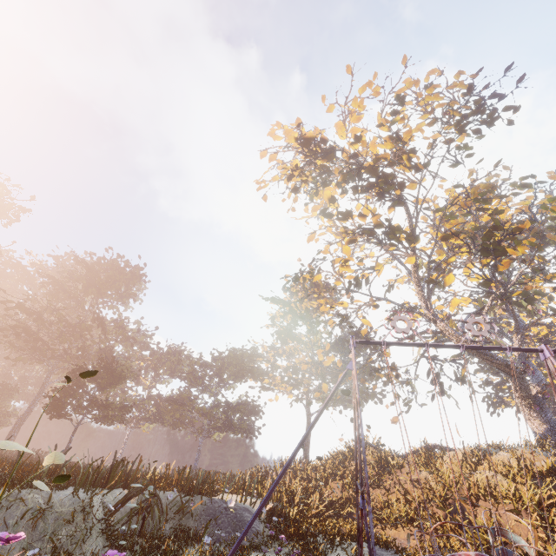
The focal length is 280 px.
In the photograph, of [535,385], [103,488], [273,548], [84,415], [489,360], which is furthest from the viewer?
[84,415]

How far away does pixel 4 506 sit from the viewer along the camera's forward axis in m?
6.30

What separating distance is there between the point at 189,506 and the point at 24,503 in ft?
20.5

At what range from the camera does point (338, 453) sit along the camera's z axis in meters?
22.2

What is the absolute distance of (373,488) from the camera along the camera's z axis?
1750cm

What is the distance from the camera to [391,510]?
48.1 ft

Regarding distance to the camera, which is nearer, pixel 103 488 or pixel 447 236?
pixel 103 488

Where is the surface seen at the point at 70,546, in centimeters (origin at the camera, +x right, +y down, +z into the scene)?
(-463, 599, 621)

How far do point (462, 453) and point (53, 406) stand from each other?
29928 mm

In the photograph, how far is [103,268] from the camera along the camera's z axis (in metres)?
41.7

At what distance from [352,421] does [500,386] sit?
42740 mm

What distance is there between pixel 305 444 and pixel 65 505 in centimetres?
3865

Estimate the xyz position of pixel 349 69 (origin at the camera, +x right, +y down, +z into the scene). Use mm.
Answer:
(4443, -12953, 17234)

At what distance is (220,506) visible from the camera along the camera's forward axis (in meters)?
10.7

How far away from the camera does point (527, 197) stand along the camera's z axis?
18.7 meters

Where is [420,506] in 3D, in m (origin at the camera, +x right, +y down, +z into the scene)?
(6.75, 10.77, 13.12)

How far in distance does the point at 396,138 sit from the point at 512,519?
21.4 metres

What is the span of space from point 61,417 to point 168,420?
23266 millimetres

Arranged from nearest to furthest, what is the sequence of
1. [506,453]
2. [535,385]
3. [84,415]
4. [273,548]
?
[273,548]
[506,453]
[535,385]
[84,415]

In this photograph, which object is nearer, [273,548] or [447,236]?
[273,548]

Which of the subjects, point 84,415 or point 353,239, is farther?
point 84,415

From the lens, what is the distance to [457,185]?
1856cm

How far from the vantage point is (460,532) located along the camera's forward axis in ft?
38.6
